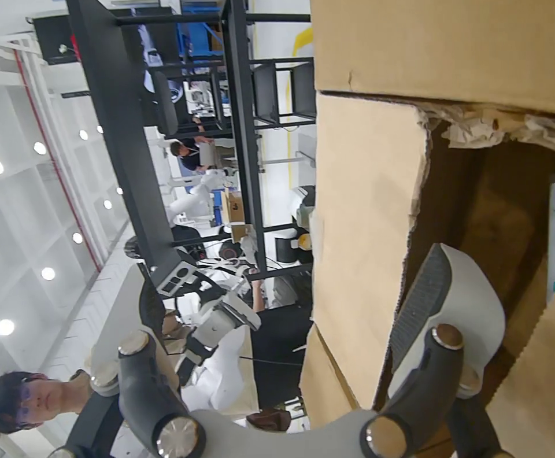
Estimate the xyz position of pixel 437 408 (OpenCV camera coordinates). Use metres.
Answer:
(0.035, 0.040, 0.056)

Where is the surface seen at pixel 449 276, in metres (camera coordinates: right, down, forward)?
(0.051, 0.015, 0.077)

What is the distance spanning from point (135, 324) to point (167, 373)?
0.021 m

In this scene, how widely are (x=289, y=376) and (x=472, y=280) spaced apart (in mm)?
961

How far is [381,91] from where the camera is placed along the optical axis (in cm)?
11.8

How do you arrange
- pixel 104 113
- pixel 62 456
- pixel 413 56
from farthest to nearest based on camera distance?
pixel 104 113 > pixel 413 56 > pixel 62 456

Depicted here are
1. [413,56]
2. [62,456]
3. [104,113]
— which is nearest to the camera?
[62,456]

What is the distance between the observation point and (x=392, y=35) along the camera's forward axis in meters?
0.103

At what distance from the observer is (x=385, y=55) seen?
0.110 meters

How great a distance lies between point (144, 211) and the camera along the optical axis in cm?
79.6

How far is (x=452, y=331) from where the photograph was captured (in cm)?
6.6

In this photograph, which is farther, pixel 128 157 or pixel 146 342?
pixel 128 157

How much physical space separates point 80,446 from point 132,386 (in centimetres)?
1.9

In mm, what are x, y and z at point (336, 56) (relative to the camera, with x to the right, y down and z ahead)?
(32, -93, 148)

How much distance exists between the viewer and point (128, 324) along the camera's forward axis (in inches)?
3.57

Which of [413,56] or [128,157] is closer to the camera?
[413,56]

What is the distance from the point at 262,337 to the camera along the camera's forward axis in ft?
3.128

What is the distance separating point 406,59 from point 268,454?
128 mm

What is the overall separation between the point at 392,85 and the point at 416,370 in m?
0.105

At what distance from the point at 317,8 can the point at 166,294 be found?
0.381 m

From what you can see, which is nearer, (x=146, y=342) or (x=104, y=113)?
(x=146, y=342)

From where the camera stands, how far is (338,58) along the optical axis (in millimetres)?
146

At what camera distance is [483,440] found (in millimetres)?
63
